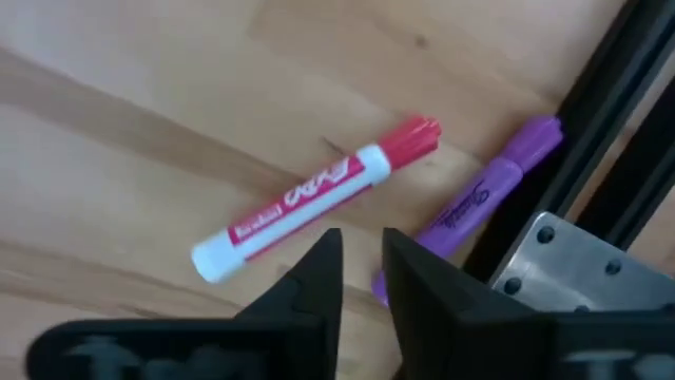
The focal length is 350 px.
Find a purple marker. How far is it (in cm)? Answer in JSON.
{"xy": [490, 195], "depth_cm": 15.3}
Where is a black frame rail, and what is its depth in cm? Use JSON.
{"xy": [611, 116], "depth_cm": 15.2}
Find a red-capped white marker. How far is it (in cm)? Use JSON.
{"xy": [315, 201], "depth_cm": 14.1}
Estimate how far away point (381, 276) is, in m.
0.174
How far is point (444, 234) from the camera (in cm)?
15.7
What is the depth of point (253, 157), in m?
0.146
